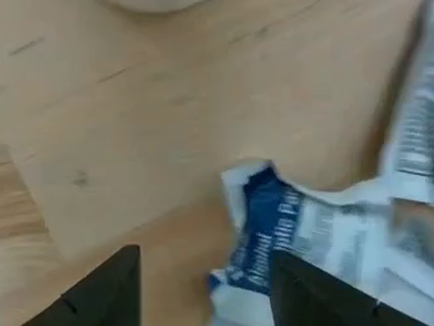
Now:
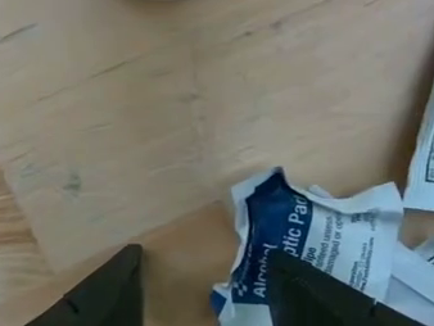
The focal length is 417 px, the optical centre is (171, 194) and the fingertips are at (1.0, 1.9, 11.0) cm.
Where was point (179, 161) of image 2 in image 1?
[175, 157]
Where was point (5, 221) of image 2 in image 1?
[22, 213]
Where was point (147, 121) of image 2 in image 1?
[145, 122]
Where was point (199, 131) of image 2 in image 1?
[193, 130]
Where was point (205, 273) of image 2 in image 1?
[203, 258]
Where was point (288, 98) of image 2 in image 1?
[274, 98]
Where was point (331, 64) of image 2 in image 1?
[312, 66]
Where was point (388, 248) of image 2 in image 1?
[378, 239]
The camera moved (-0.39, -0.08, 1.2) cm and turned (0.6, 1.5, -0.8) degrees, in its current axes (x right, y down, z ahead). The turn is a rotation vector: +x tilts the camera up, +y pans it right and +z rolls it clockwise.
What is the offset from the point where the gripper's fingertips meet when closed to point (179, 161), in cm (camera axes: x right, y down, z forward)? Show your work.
Same point in image 1: (175, 157)
Lens distortion: small
With the camera's turn undone = (175, 157) rotated by (-0.6, -1.5, 0.8) degrees = (165, 161)
Shift in x = 165 - 179 = -14 px
Pixels from centre = 165 - 171 = -6 px
Depth = (focal length * move right - pixels from centre * move ahead) / shift = (417 * (-0.39) - (-6) * 1.2) / (-14) = (-162.63 - (-7.2)) / (-14) = -155.43 / (-14) = 11.1 cm
Right of the camera = (x - centre x) * depth / focal length = (179 - 171) * 11.1 / 417 = 0.2 cm
Down from the camera = (y - centre y) * depth / focal length = (161 - 194) * 11.1 / 417 = -0.9 cm
From the fingertips = (right, down, depth) - fingertips = (0.2, -0.9, 11.1) - (1.0, 1.9, 11.0) = (-0.8, -2.8, 0.1) cm
Between the fingers? no
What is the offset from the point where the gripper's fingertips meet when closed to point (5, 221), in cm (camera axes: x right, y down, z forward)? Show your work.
Same point in image 1: (22, 213)
Lens distortion: small
With the camera's turn undone = (22, 213) rotated by (-0.6, -1.5, 0.8) degrees = (9, 215)
Shift in y = 215 - 221 = -6 px, too small to triangulate
Depth by eye ~ 10.9 cm
Right of the camera = (x - centre x) * depth / focal length = (5 - 171) * 10.9 / 417 = -4.3 cm
Down from the camera = (y - centre y) * depth / focal length = (221 - 194) * 10.9 / 417 = 0.7 cm
From the fingertips = (right, down, depth) - fingertips = (-4.3, 0.7, 10.9) - (1.0, 1.9, 11.0) = (-5.3, -1.2, -0.1) cm
Between the fingers? no
